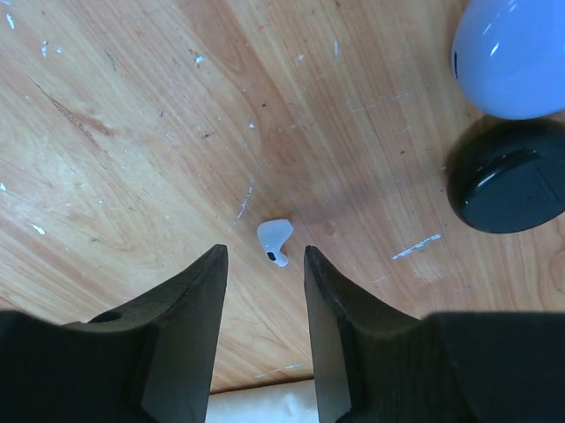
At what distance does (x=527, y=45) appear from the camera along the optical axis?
9.3cm

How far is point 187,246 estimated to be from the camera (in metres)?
0.174

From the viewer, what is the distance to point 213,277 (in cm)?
11.5

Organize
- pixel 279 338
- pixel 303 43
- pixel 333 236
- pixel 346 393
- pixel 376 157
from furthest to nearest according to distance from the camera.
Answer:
1. pixel 279 338
2. pixel 333 236
3. pixel 376 157
4. pixel 303 43
5. pixel 346 393

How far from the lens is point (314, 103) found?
0.125 m

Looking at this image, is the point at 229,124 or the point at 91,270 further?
the point at 91,270

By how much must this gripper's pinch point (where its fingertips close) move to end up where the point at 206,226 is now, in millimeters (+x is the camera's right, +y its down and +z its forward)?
(-29, -12, 16)

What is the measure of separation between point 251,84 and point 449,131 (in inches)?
3.07

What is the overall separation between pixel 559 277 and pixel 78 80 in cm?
25.2

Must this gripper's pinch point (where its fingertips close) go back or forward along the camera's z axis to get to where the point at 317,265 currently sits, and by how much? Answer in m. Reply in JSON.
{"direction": "back", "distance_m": 0.032}

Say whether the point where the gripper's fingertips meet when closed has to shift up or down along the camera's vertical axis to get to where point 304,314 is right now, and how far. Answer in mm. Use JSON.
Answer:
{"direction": "down", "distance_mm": 46}

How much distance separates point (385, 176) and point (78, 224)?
144 mm

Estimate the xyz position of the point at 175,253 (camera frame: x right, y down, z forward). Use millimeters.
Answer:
(-54, 23, 177)

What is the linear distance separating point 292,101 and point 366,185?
50mm

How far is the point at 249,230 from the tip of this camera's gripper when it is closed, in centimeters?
2.1

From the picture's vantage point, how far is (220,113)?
0.127 m

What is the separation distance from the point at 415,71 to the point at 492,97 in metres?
0.026

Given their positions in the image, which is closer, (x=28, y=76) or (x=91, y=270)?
(x=28, y=76)

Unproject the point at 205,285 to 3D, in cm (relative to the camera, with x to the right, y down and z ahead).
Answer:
(-2.2, 2.3, 10.3)

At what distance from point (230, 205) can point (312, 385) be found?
175mm

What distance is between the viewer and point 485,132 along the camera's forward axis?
0.419 feet

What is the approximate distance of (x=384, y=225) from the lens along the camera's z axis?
164 millimetres

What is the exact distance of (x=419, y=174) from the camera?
145 mm

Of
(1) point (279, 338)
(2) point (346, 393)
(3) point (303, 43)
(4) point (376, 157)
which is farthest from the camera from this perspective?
(1) point (279, 338)

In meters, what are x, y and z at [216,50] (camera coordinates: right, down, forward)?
(-0.021, -0.053, 0.113)

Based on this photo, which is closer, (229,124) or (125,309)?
(125,309)

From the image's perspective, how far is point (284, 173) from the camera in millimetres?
145
